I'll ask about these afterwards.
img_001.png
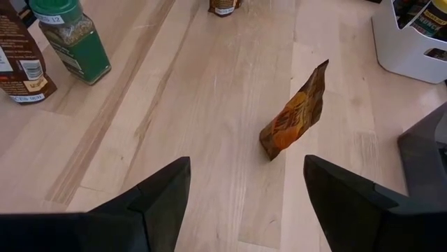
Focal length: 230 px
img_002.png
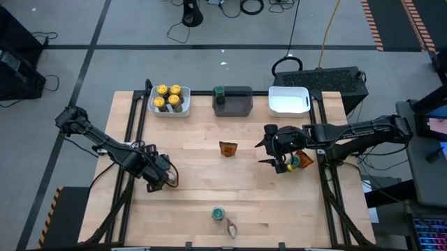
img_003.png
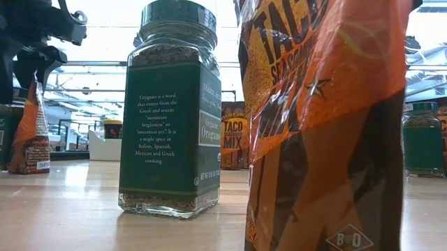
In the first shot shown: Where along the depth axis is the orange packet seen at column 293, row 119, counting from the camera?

approx. 249 millimetres

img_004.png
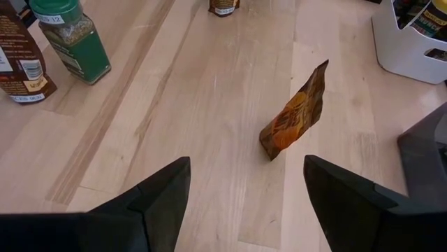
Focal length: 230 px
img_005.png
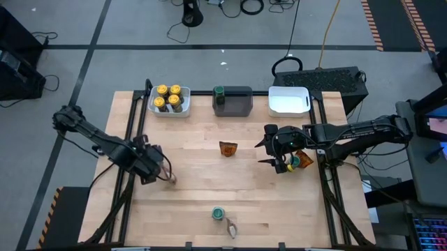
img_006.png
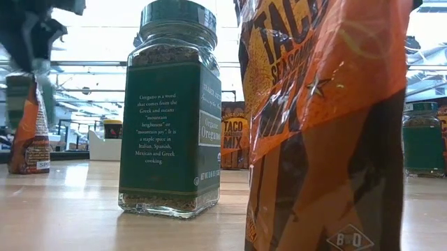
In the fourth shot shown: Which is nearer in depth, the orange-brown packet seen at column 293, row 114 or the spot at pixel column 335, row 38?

the orange-brown packet seen at column 293, row 114

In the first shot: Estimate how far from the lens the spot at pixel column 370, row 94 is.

approx. 382 millimetres

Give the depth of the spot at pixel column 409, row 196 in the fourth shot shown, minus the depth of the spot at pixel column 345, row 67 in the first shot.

-108 millimetres

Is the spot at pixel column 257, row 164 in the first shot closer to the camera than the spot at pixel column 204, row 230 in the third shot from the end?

no

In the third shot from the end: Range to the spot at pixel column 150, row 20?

approx. 387 millimetres

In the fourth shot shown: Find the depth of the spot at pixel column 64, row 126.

approx. 278 millimetres

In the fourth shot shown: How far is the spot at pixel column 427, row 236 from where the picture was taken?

approx. 48 millimetres

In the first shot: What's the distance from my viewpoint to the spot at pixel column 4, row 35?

approx. 226 millimetres

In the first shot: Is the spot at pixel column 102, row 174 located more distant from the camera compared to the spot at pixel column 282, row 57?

no

